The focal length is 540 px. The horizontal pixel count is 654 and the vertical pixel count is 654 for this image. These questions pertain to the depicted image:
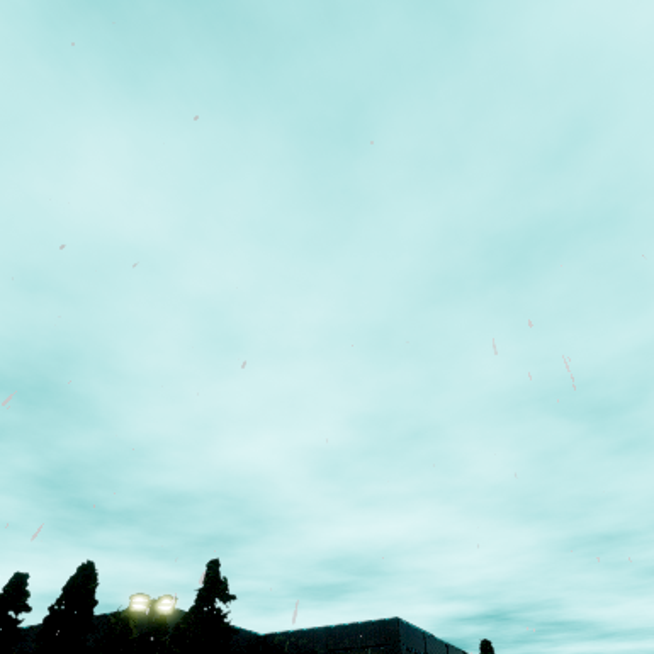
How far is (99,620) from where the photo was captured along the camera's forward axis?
154 feet

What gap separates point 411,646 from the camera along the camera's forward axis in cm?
5129

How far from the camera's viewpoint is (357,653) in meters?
49.8

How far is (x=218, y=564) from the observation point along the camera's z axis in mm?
33733

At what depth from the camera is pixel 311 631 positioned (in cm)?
5316
